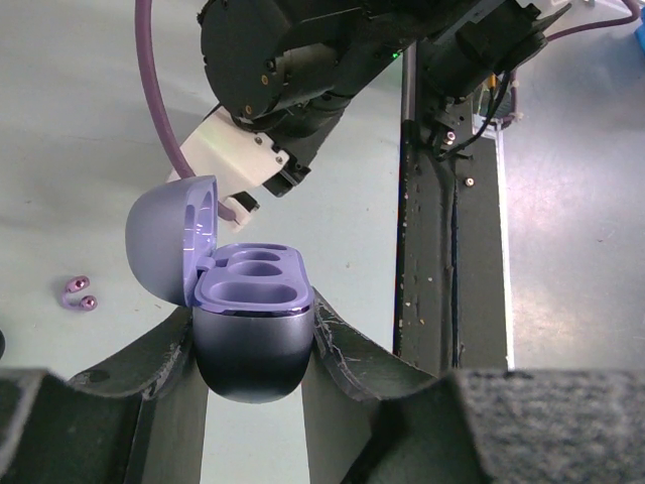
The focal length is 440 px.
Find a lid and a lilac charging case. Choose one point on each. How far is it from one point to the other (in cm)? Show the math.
Lid: at (172, 224), depth ≈ 9.0 cm
Lilac charging case: at (240, 282), depth ≈ 10.2 cm
Offset across the image ≈ 1.9 cm
Depth offset = 10.2 - 9.0 = 1.2 cm
Straight-line distance = sqrt(offset across the image^2 + depth offset^2) = sqrt(1.9^2 + 1.2^2) = 2.2 cm
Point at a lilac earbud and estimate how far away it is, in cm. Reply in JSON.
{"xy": [86, 305], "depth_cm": 34.3}
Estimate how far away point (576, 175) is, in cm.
53.5
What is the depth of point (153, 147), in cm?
40.8
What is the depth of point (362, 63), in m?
0.24
